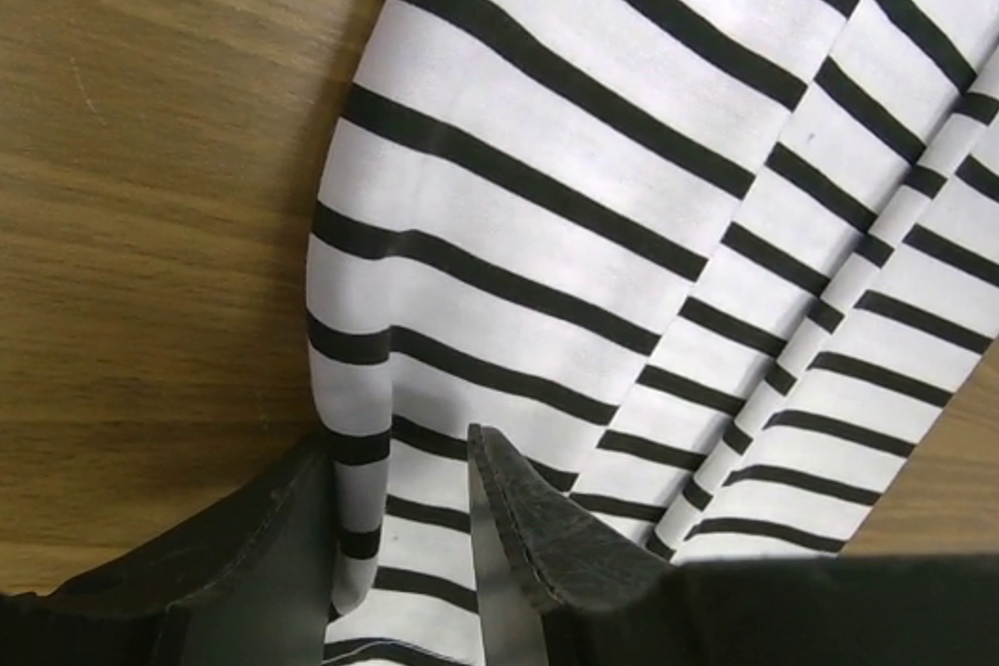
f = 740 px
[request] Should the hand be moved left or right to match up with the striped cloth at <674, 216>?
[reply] right
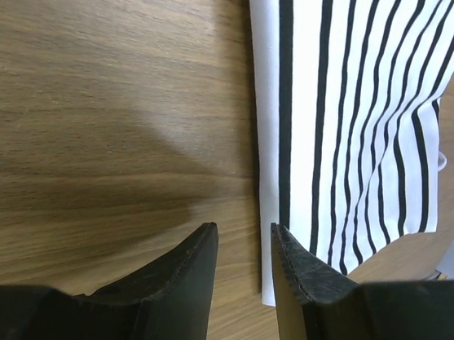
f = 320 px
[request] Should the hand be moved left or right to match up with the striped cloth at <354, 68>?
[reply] right
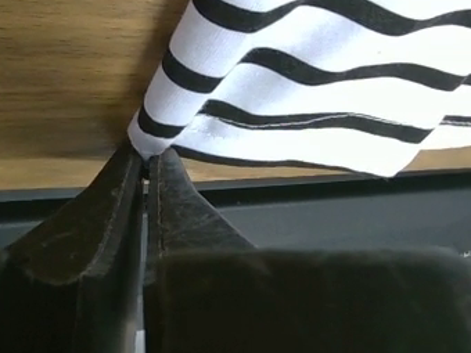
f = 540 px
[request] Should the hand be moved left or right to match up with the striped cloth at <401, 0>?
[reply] right
